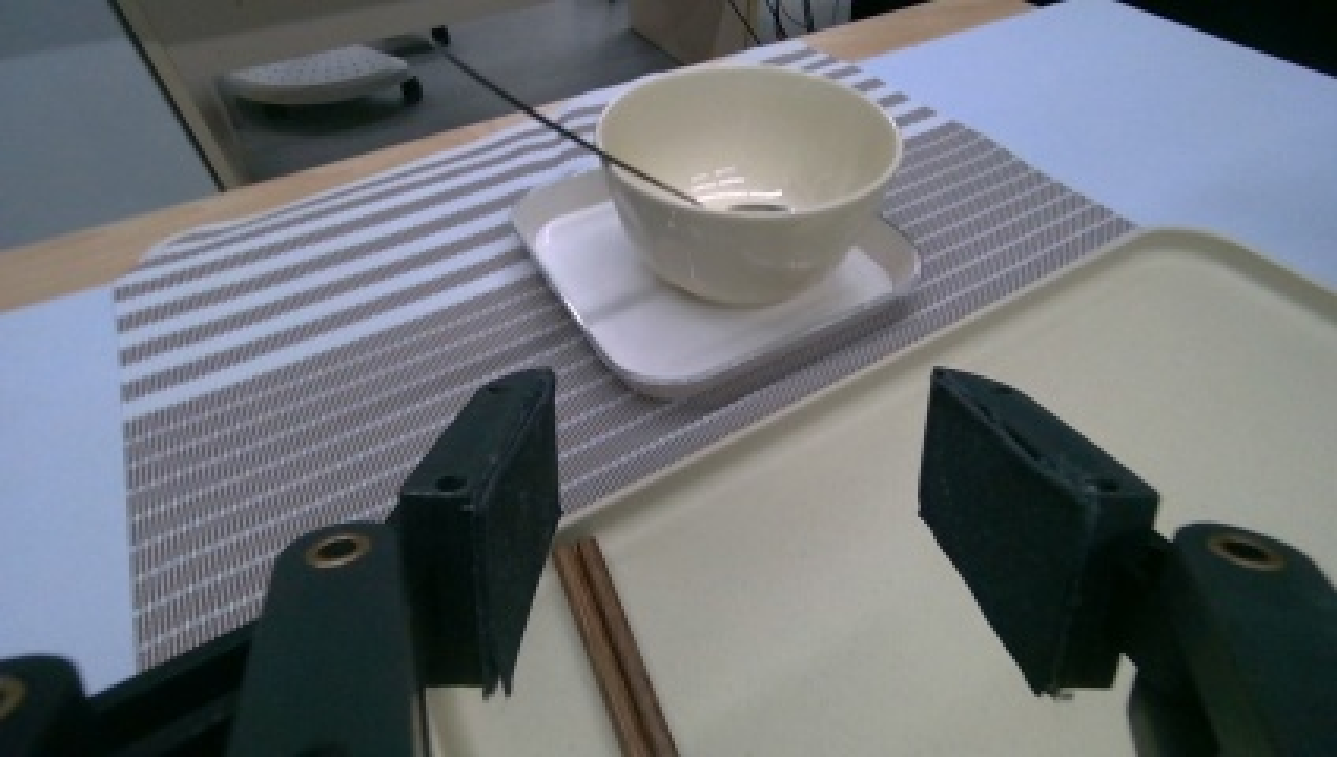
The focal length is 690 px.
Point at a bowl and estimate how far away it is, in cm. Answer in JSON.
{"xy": [755, 134], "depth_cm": 31.9}
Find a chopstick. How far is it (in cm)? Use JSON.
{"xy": [578, 559], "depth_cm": 21.3}
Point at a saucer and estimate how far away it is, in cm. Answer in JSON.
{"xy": [676, 342], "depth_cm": 28.4}
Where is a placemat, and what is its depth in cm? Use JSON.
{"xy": [323, 320], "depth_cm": 29.9}
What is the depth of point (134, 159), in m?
1.124
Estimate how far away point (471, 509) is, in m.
0.068
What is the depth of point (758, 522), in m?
0.226
